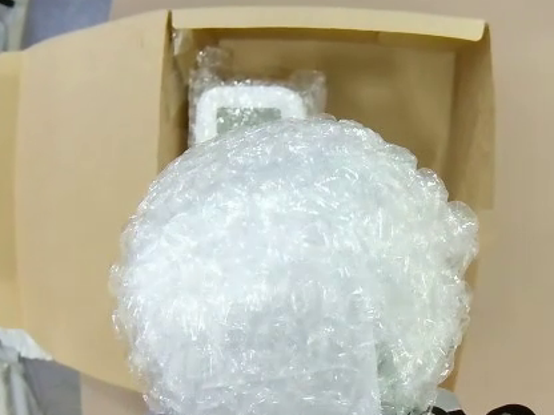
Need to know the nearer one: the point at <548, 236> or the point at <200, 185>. Depth-wise, of the point at <548, 236> and the point at <200, 185>, the nearer is the point at <200, 185>.
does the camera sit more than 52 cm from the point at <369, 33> No.
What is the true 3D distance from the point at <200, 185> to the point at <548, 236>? The point at <200, 185> and the point at <548, 236> sit about 32 cm from each other.
